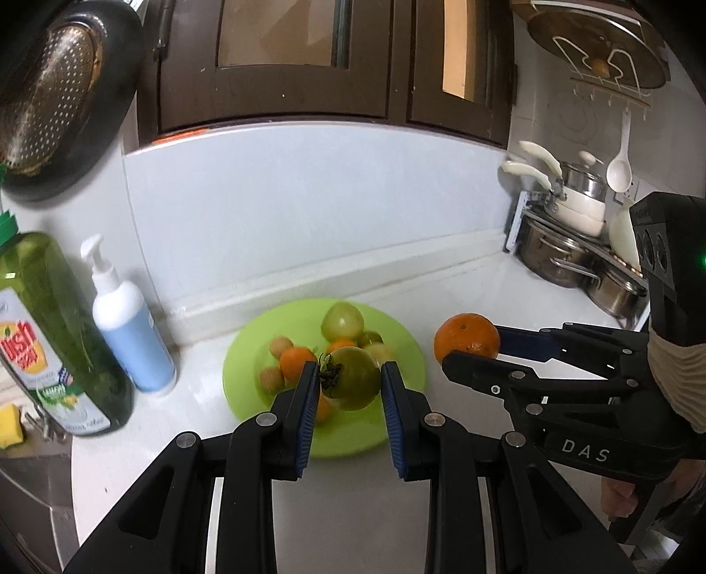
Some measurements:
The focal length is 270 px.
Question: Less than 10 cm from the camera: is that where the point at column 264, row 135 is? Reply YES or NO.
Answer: NO

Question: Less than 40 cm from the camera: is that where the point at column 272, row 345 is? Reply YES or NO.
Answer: YES

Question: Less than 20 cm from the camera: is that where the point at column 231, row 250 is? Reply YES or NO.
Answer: NO

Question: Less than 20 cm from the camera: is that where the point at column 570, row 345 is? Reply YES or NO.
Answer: YES

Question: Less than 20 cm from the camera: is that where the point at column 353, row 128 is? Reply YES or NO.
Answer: NO

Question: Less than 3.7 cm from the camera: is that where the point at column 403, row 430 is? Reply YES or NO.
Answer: NO

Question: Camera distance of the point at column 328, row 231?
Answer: Somewhere near 35.6 cm.

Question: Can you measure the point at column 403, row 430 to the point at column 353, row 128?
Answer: Close to 33.1 cm.

